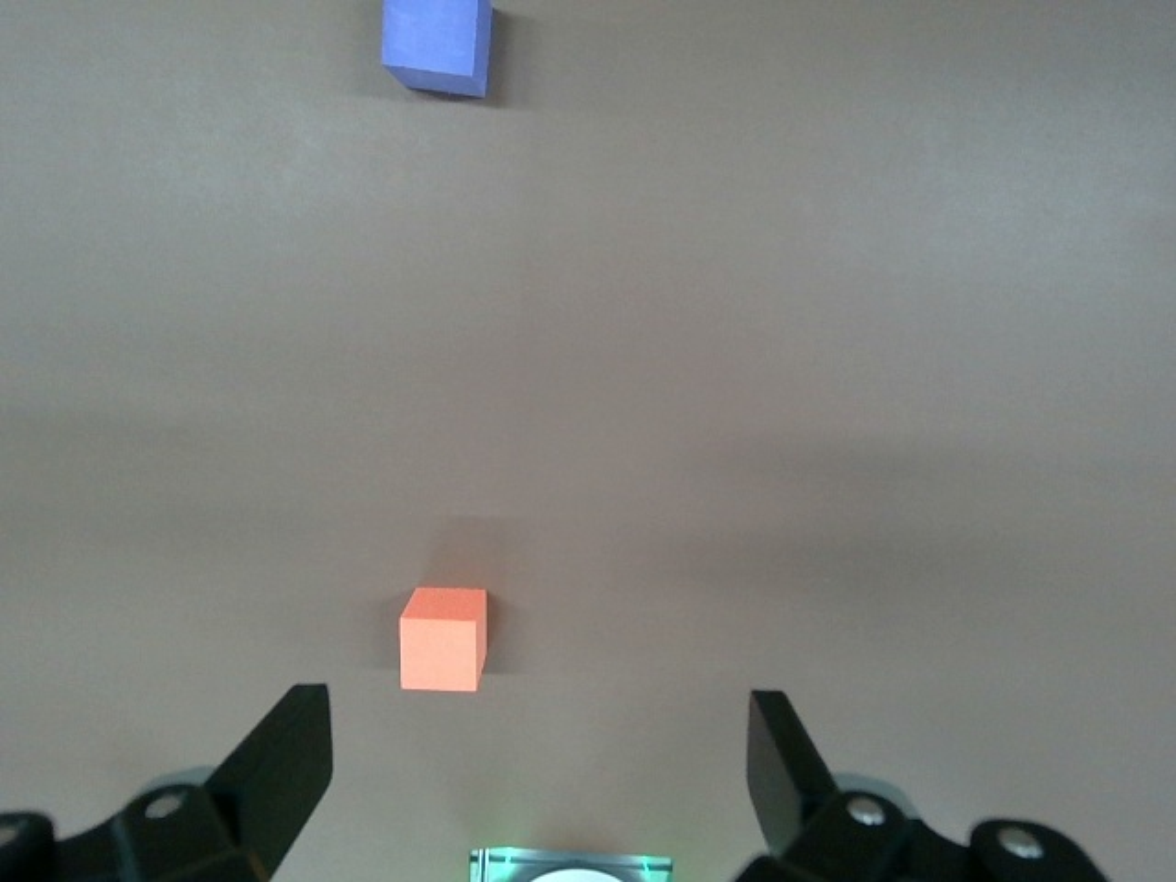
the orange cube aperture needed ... 6.8 cm
